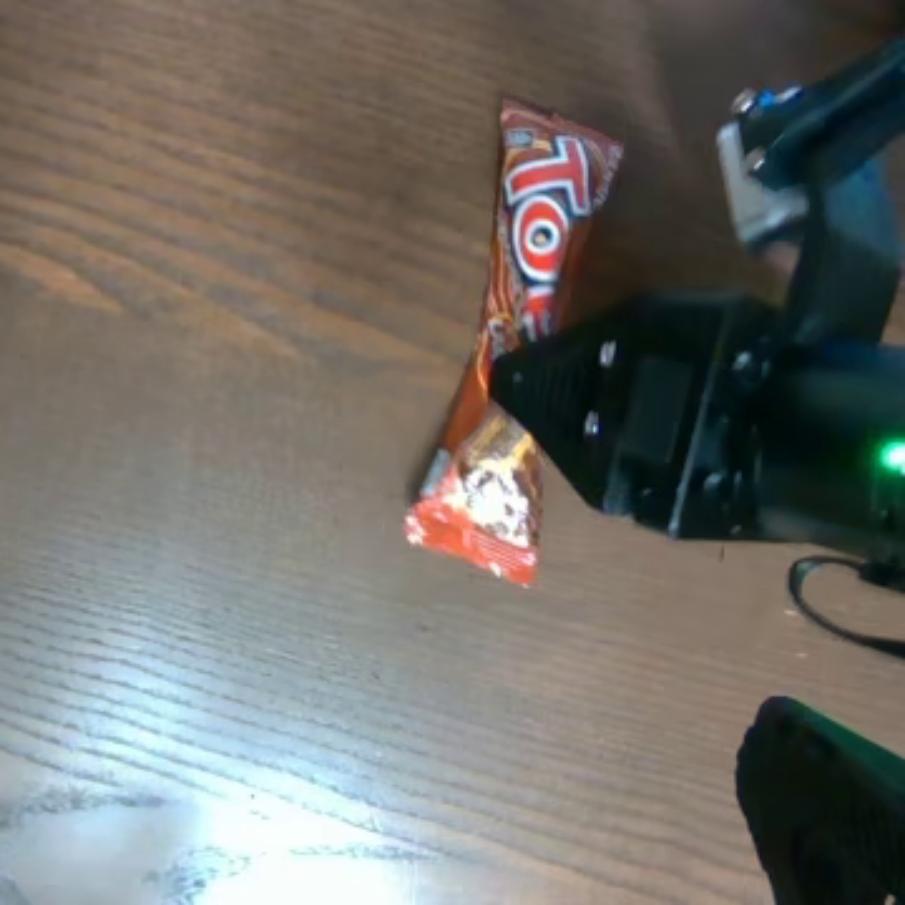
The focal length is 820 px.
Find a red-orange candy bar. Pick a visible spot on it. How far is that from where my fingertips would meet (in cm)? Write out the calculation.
Where the fingertips would meet: at (339, 743), depth ≈ 9.5 cm
Red-orange candy bar: at (473, 516), depth ≈ 30.3 cm
Forward = object depth − fingertip depth = 30.3 − 9.5 = 20.8 cm
Right of the fingertips ≈ 4.8 cm
Down from the fingertips ≈ -1.1 cm
Straight-line distance = √(forward² + right² + down²) = √(20.8² + 4.8² + (-1.1)²) = 21.4 cm
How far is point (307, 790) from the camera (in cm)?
32.5
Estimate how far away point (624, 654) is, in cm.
33.0
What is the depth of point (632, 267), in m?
0.328
